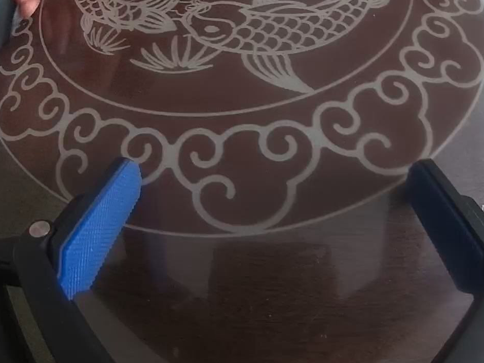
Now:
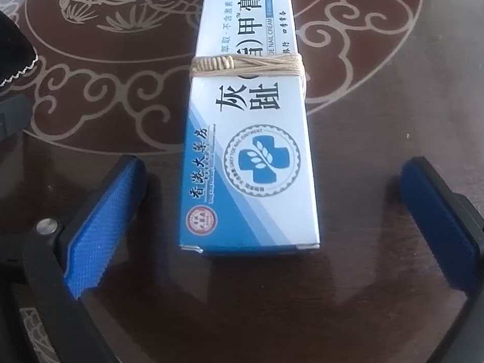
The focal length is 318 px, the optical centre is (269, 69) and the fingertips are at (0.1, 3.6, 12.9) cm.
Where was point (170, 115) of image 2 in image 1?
[235, 190]
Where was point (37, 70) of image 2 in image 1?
[59, 113]
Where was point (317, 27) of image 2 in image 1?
[393, 78]
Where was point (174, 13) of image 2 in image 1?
[227, 51]
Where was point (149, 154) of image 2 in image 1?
[213, 236]
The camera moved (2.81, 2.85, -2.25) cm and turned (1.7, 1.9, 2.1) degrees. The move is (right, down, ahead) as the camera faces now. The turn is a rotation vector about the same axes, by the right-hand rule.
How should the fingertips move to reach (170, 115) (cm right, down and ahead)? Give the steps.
Same point in image 1: (235, 190)
Lens distortion: small
Corrected for the turn = (235, 190) rotated by (-1.7, -1.9, -2.1) degrees = (229, 203)
Disparity in y = 203 - 115 = 88 px
Pixels from centre = 203 - 69 = 134 px
Depth = (focal length * move down - pixels from centre * move ahead) / disparity = (318 * 2.85 - 134 * (-2.25)) / 88 = (906.3 - (-301.5)) / 88 = 1207.8 / 88 = 13.7 cm
Right of the camera: about -4.5 cm
Down from the camera: about 2.1 cm
From the fingertips = (right, down, depth) - fingertips = (-4.5, 2.1, 13.7) - (0.1, 3.6, 12.9) = (-4.6, -1.5, 0.8) cm
Between the fingers? maybe
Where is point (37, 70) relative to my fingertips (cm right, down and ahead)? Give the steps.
Same point in image 1: (59, 113)
Lens distortion: too large to triangulate
Depth: about 14.8 cm
Right of the camera: about -13.4 cm
Down from the camera: about 0.1 cm
From the fingertips = (right, down, depth) - fingertips = (-13.4, 0.1, 14.8) - (0.1, 3.6, 12.9) = (-13.5, -3.5, 1.9) cm
Between the fingers? no
